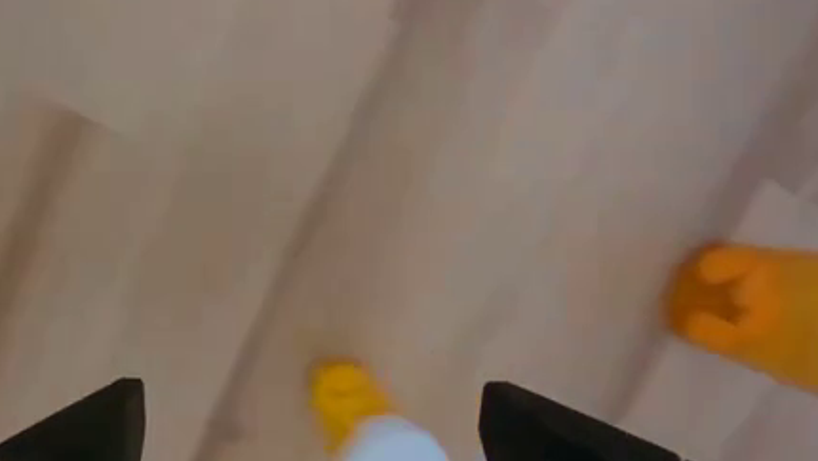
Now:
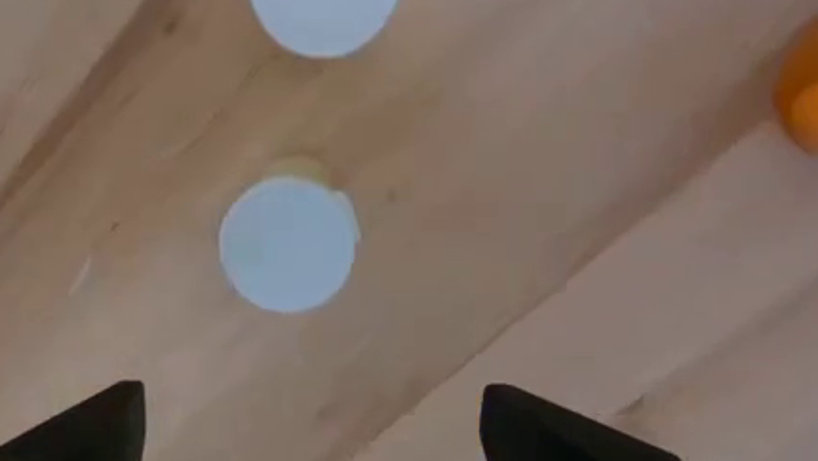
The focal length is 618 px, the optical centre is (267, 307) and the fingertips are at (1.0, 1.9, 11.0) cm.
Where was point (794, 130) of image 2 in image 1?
[694, 340]
